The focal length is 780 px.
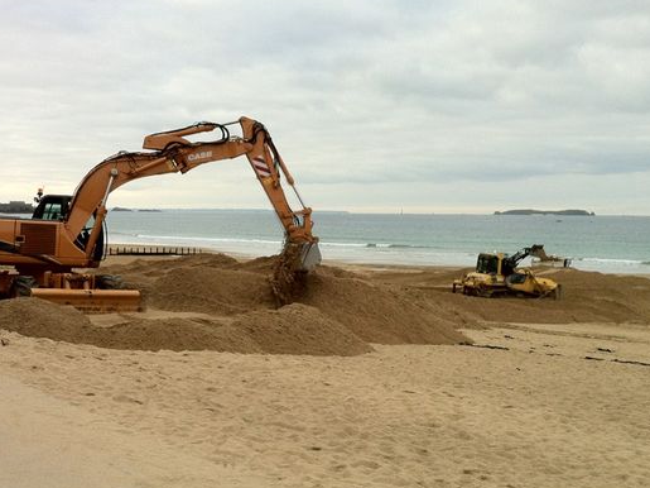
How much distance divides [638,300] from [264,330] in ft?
65.1

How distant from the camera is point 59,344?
38.1ft

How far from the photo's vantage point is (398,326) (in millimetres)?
16377

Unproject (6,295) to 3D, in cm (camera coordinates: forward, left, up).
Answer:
(1724, 708, -114)

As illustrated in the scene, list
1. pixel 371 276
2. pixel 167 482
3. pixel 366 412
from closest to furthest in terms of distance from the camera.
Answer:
pixel 167 482 → pixel 366 412 → pixel 371 276

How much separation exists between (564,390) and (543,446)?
3820mm

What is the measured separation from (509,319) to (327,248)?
179 feet

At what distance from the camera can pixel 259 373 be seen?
1060 cm

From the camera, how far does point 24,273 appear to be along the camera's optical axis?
17.4 metres

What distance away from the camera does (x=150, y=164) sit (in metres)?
17.8

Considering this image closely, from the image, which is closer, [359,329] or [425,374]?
[425,374]

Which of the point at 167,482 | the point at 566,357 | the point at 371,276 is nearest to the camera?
the point at 167,482

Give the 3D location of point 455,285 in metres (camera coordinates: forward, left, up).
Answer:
(27.92, -4.66, -1.47)

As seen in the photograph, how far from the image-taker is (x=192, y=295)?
733 inches

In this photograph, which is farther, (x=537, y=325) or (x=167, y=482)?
(x=537, y=325)

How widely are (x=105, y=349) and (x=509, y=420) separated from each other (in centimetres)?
612

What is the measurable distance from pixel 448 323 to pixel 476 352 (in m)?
3.30

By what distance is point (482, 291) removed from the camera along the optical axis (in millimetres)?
26505

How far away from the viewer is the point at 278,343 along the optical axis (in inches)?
514

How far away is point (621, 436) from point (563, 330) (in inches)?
483

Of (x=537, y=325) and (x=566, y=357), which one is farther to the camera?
(x=537, y=325)

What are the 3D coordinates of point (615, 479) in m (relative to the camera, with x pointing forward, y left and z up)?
(7.17, -2.67, -2.16)

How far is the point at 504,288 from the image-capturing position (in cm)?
2643
